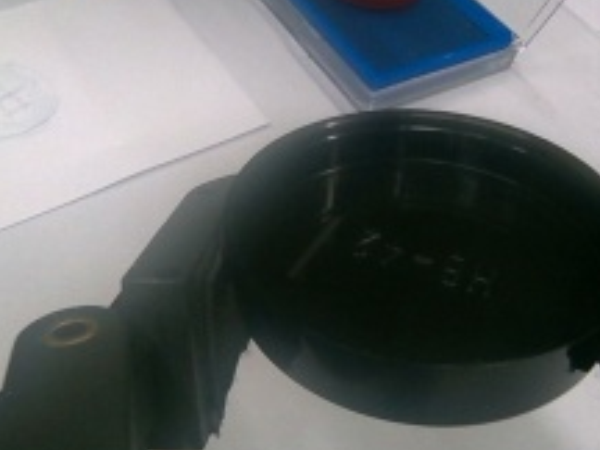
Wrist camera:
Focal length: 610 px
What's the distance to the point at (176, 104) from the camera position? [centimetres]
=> 23.4 centimetres.
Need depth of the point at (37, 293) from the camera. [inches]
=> 7.2 inches.
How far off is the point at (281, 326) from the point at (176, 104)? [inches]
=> 6.8 inches.
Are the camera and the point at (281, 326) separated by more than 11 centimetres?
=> No.
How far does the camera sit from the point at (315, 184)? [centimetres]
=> 12.2 centimetres.
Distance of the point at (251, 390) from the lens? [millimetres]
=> 172 millimetres.
